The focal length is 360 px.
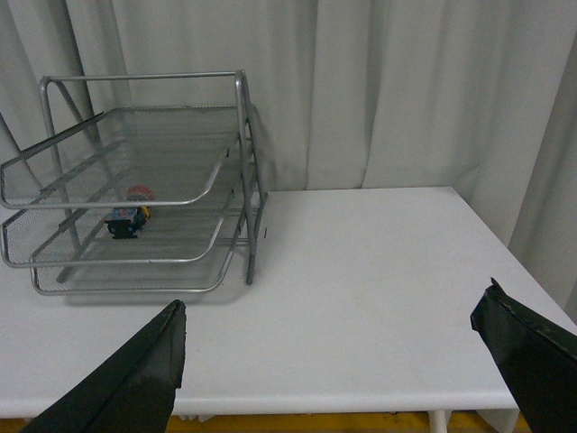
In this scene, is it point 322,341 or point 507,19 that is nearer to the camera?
point 322,341

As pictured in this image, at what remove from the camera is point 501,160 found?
0.649m

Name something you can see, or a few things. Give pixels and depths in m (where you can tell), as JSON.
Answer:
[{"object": "button", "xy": [131, 217], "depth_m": 0.530}, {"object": "rack", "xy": [136, 180]}]

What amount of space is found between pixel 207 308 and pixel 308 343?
5.48 inches

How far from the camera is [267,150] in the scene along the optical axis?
2.238ft

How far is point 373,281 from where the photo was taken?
0.498m

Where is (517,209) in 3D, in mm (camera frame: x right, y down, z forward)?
(418, -20, 650)

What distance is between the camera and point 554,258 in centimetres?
62.2

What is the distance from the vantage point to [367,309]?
1.488 ft

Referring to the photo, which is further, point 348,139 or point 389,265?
point 348,139

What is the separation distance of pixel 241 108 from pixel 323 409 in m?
0.372

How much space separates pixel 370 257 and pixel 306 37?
1.197ft

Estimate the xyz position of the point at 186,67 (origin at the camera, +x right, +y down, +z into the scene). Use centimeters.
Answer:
(-17.2, -25.7, 59.8)

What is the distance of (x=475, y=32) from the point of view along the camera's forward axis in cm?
56.8

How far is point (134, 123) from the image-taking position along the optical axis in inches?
25.43

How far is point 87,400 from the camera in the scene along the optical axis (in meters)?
0.065

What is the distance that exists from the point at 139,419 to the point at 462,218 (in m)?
0.646

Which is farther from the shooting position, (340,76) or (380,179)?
(380,179)
